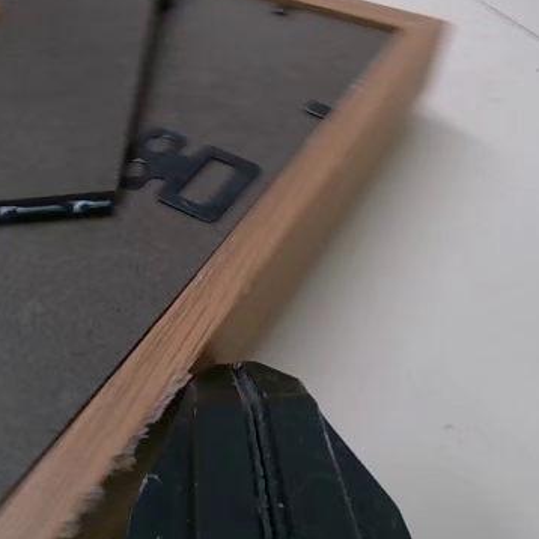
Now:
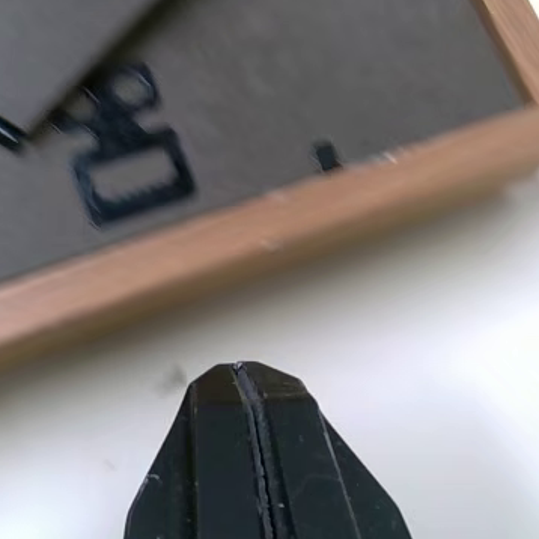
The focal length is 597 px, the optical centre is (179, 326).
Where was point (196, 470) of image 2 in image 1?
on the gripper
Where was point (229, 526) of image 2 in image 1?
on the gripper
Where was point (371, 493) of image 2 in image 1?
on the gripper
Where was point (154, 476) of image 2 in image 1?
on the gripper
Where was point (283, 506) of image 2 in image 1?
on the gripper
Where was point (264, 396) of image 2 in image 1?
on the gripper
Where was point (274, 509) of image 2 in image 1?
on the gripper
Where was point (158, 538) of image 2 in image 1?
on the gripper
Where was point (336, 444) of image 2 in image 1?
on the gripper
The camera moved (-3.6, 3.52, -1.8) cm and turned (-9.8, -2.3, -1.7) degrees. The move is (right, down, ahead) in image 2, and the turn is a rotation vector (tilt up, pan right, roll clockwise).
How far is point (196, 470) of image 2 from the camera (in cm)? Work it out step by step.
In image 1: it moves with the camera, so can't triangulate
Estimated depth ~ 6.6 cm
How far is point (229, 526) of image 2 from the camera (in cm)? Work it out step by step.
In image 1: it moves with the camera, so can't triangulate
Estimated depth ~ 6.0 cm
